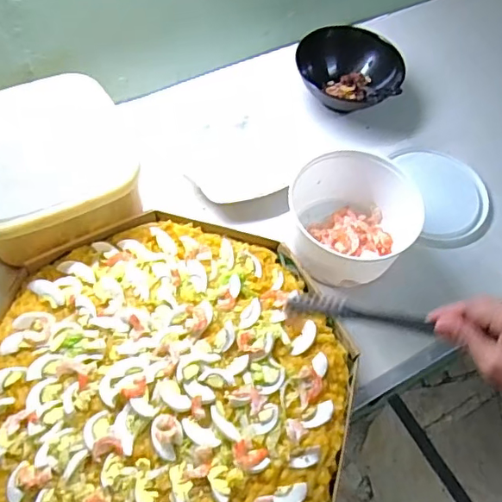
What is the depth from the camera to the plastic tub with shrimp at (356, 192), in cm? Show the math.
Edges: (289, 213), (425, 213)
Physical span across the line of sight ≈ 17.9 cm
Apparent span = 425 - 289 = 136 px
Focal length ≈ 520 px
Depth = focal length · physical span / apparent span = 520 · 17.9 / 136 = 68.4 cm
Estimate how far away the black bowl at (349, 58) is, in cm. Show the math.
Edges: (297, 69), (405, 69)
Physical span across the line of sight ≈ 16.9 cm
Apparent span = 405 - 297 = 108 px
Depth = focal length · physical span / apparent span = 520 · 16.9 / 108 = 81.4 cm
